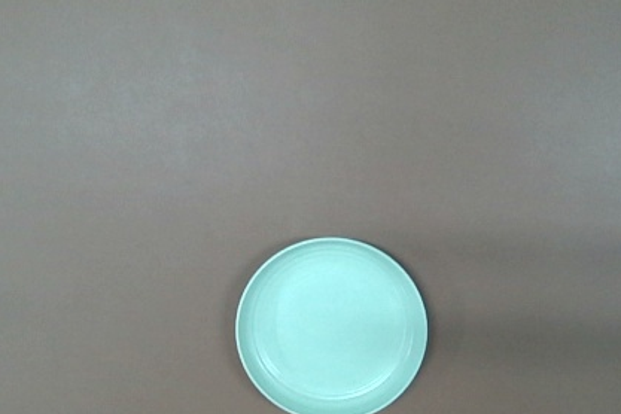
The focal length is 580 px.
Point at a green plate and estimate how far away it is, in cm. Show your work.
Location: (332, 317)
Endpoints: (236, 330), (426, 330)
Size in pixels = 426 − 236 = 190 px
True size ≈ 19.9 cm
Depth = focal length × true size / size in pixels = 580 × 19.9 / 190 = 60.7 cm
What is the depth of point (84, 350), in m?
0.643
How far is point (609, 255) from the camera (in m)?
0.597
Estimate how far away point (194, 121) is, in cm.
58.9
